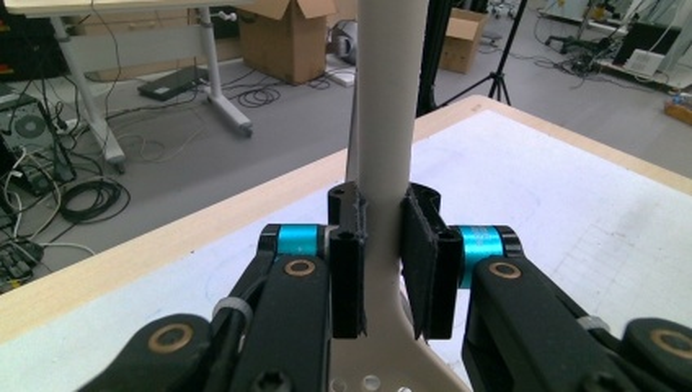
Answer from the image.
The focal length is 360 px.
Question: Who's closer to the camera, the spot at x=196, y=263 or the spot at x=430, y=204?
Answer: the spot at x=430, y=204

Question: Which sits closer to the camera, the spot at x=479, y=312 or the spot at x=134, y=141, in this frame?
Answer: the spot at x=479, y=312

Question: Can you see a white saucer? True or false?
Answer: false

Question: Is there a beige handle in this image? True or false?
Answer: true

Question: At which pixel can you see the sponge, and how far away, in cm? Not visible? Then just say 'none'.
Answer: none

